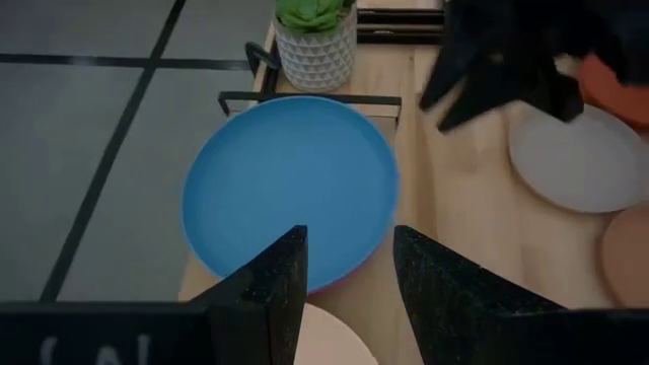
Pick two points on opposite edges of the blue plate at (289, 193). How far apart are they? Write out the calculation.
Real size ≈ 18.7 cm
Opposite edges: (188, 174), (394, 207)
Size in the image = √((394 - 188)² + (207 - 174)²) = 209 px
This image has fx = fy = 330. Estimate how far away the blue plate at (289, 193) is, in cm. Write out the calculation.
Depth = focal length · real size / size in the image = 330 · 18.7 / 209 = 29.5 cm
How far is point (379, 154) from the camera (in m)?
0.31
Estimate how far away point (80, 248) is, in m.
1.31
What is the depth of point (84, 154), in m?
1.50
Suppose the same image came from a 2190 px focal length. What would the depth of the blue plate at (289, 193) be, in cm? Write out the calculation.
Depth = focal length · real size / size in the image = 2190 · 18.7 / 209 = 195.9 cm
